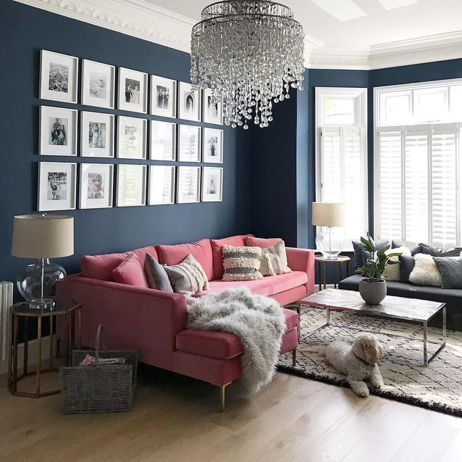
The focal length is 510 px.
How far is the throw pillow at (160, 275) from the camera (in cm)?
428.5
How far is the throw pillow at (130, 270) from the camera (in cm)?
414.8
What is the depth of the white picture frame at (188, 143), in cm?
548.0
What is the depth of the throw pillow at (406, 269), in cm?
557.0
